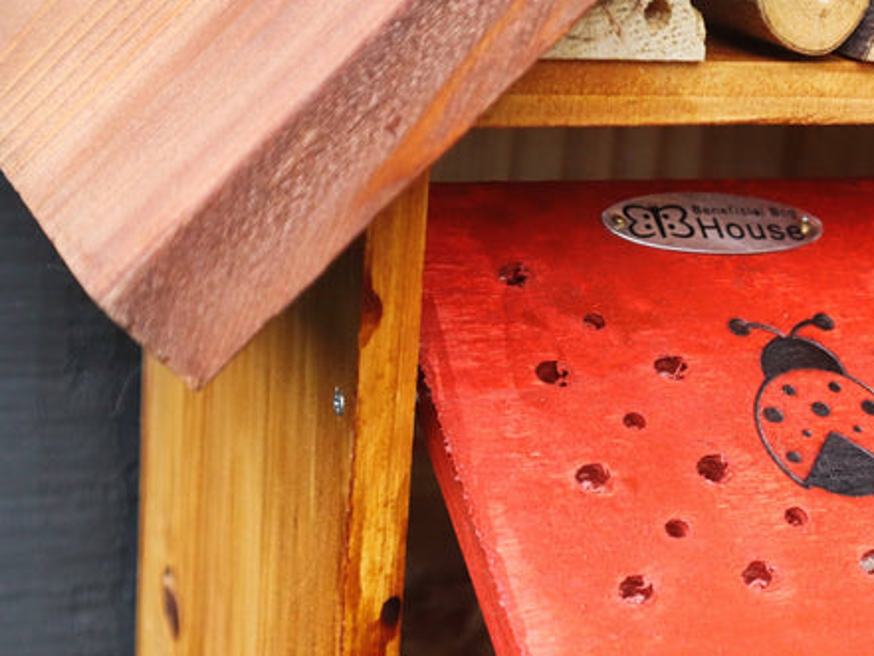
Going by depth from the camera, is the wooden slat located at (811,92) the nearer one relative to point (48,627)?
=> Yes
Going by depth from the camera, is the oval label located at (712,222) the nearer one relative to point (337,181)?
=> No
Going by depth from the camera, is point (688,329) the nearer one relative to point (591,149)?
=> Yes
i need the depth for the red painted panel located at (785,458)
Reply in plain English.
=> I'd say 22.1 inches.
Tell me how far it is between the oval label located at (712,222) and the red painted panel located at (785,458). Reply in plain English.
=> Somewhere around 2.5 inches.
